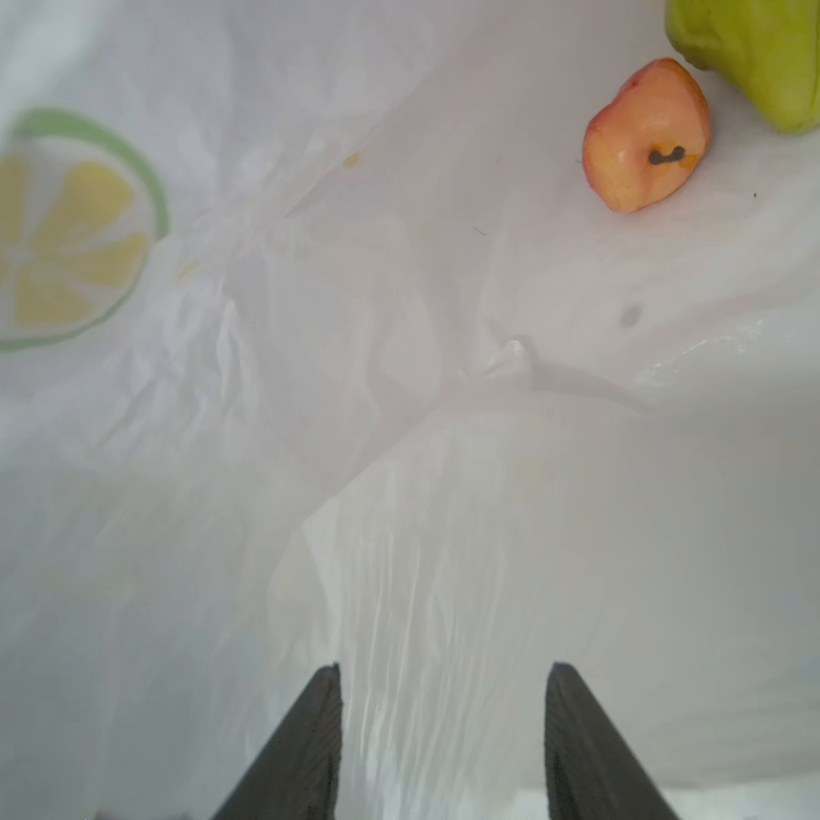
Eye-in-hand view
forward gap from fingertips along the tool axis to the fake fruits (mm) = 157
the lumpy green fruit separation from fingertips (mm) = 236
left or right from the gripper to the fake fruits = right
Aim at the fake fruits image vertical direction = up
